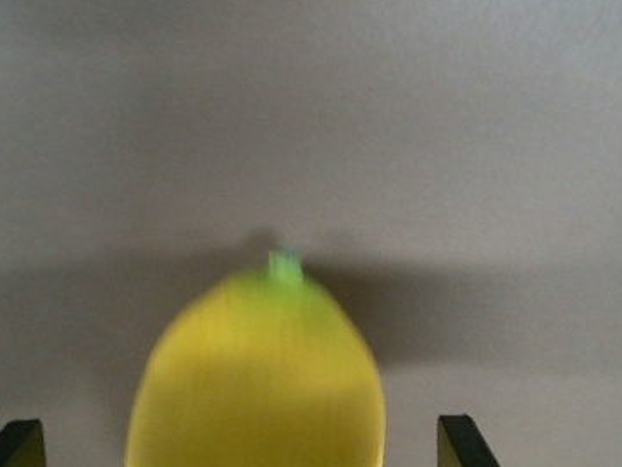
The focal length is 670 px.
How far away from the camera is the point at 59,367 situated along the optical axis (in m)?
0.182

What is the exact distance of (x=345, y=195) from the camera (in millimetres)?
162

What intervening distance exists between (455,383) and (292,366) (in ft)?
0.205

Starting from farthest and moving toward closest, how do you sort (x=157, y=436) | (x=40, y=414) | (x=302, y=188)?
1. (x=40, y=414)
2. (x=302, y=188)
3. (x=157, y=436)

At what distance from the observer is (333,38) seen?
147 millimetres

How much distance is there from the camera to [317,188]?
162mm

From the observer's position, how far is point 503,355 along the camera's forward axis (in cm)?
18.2

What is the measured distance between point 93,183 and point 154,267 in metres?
0.026

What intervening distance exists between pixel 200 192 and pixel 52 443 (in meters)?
0.090

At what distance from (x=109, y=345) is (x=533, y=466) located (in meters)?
0.124

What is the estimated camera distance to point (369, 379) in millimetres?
153

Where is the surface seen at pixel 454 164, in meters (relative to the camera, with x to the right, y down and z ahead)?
(0.034, -0.017, 0.160)

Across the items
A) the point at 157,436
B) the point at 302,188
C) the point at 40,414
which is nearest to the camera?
the point at 157,436

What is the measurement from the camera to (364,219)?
0.165 m

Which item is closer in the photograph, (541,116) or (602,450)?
(541,116)

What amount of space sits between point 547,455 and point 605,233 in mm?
69

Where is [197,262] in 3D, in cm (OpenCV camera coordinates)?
(-2.9, 0.7, 17.0)

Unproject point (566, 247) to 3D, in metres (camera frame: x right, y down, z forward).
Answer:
(0.063, 0.003, 0.169)

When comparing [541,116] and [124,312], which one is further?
[124,312]

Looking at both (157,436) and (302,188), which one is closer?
(157,436)

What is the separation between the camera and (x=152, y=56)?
14.8 cm

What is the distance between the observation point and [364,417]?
14.7 cm

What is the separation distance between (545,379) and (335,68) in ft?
0.337
